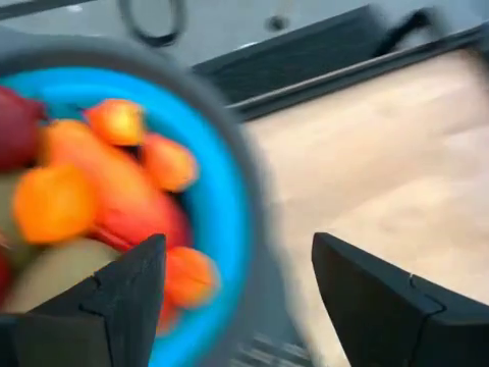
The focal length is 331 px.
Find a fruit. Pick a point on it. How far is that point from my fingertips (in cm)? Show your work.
Where the fingertips would meet: at (237, 244), depth ≈ 11.0 cm
Fruit: at (72, 204), depth ≈ 15.9 cm
Ahead = object depth − fingertip depth = 15.9 − 11.0 = 4.9 cm
Right of the fingertips ≈ -7.5 cm
Down from the fingertips ≈ -1.1 cm
Straight-line distance = √(ahead² + right² + down²) = √(4.9² + (-7.5)² + (-1.1)²) = 9.0 cm
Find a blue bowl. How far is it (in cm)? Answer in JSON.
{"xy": [230, 220], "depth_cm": 19.0}
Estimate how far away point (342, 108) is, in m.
0.47
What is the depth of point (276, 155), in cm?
42.7
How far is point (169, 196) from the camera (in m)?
0.20
